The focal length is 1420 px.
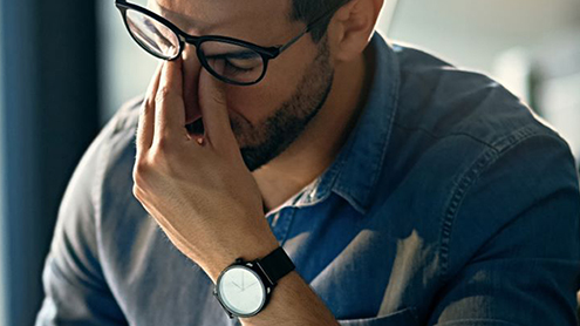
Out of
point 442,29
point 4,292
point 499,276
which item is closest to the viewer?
point 499,276

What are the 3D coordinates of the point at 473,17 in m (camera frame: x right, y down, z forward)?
(0.48, -0.38, 3.76)

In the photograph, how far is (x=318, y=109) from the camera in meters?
1.50

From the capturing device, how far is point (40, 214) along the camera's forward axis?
3.18 metres

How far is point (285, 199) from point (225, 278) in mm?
275

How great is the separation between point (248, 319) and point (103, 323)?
40 cm

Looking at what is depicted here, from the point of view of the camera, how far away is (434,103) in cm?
151

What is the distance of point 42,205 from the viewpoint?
10.4ft

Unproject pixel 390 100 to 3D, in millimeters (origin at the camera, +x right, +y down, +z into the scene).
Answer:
(106, -66, 1511)

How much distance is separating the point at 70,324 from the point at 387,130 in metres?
0.44

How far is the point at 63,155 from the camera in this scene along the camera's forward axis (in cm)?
323

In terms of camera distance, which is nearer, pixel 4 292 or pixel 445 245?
pixel 445 245

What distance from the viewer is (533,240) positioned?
4.43 ft

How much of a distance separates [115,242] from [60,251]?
0.11 meters

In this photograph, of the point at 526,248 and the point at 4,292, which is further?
the point at 4,292

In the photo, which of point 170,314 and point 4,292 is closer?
point 170,314

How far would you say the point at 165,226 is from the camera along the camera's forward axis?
1368 millimetres

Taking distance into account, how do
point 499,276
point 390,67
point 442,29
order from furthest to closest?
point 442,29 > point 390,67 > point 499,276

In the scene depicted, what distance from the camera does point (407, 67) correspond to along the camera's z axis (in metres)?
1.59

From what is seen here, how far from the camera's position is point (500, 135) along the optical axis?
1426 mm

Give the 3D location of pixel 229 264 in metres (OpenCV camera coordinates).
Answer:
(-0.06, 0.09, 1.29)

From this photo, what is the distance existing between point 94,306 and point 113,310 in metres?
0.02

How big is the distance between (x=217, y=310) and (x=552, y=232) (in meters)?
0.36
